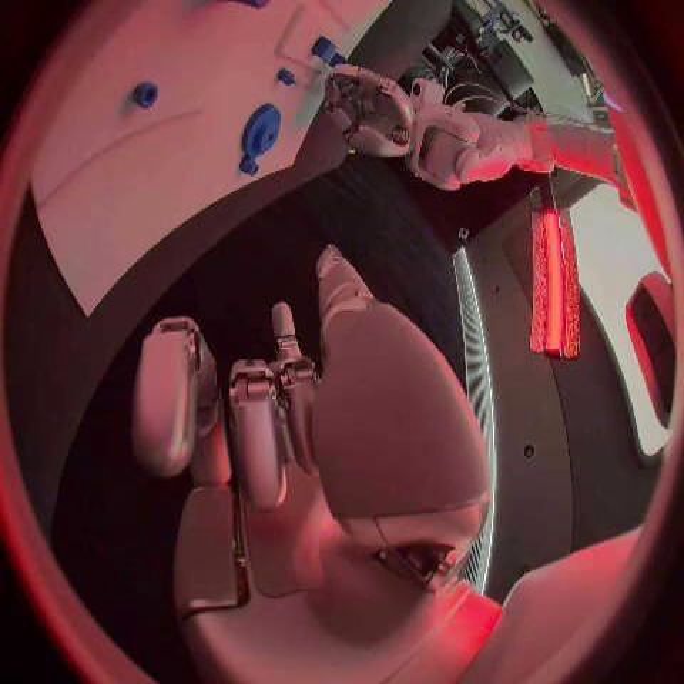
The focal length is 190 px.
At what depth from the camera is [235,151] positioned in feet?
0.559

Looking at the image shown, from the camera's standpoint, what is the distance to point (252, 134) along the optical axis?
16.1cm

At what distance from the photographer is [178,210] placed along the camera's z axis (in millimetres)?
149

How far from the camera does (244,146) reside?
0.559ft

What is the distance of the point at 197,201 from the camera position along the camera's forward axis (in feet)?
0.561

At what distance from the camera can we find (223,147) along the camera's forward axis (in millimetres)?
148

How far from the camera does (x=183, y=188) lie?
0.136 m

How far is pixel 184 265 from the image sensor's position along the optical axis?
0.760 feet
